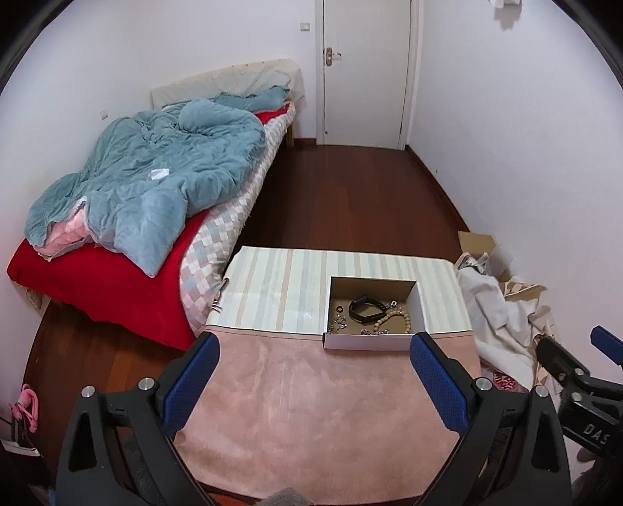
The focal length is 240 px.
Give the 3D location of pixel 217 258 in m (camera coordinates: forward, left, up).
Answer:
(0.595, 0.253, 0.015)

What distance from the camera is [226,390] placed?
0.366 m

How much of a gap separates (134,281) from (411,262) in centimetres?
72.5

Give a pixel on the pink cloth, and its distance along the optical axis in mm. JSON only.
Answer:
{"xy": [311, 408], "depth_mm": 352}

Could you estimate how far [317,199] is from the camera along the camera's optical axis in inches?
60.78

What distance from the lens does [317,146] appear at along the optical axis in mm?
2227

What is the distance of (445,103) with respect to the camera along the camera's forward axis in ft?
4.117

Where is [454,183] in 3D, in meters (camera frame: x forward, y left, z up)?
(1.370, -0.972, 0.560)

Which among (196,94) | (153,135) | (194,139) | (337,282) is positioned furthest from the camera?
(196,94)

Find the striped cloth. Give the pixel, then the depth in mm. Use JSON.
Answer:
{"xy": [280, 288], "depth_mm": 523}

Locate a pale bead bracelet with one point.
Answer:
(398,318)

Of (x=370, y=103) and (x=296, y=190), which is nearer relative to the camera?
(x=296, y=190)

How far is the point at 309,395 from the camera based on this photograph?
36.7cm

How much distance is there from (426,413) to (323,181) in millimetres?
1639

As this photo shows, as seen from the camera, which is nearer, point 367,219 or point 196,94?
point 367,219

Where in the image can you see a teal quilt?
[155, 175]

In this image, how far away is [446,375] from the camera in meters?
0.074

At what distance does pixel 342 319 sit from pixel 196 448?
0.380 meters

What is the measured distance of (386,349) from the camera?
414mm

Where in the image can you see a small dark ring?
(338, 309)

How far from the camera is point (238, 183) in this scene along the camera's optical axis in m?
0.747

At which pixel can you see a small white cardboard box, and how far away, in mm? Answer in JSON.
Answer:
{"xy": [373, 343], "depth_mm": 393}

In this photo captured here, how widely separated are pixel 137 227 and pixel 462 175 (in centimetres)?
167.1
